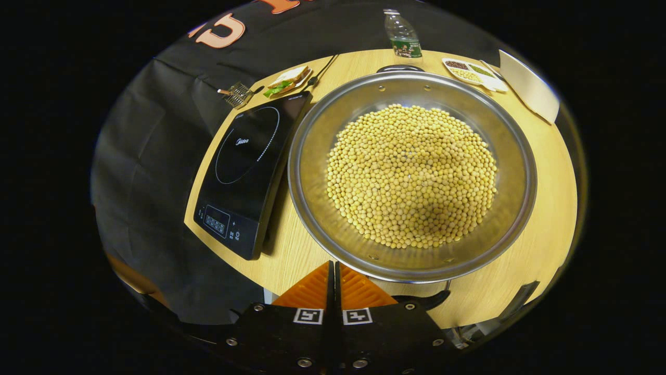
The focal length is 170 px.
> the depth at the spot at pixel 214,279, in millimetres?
That's 748 mm.
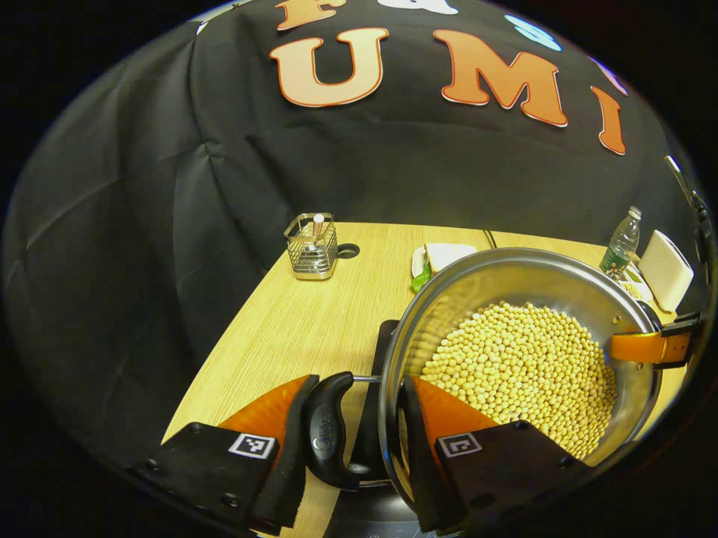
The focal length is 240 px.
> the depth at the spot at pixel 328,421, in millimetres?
That's 90 mm.
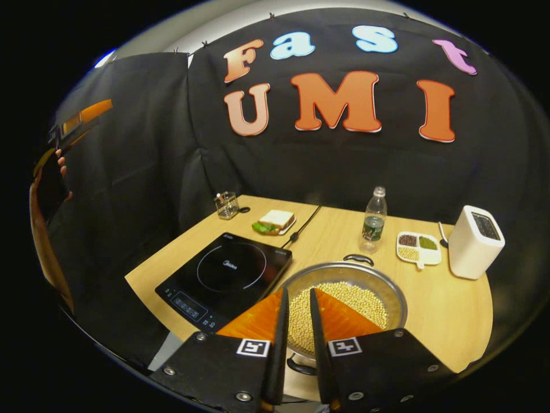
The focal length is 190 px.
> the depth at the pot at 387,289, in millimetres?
That's 340 mm.
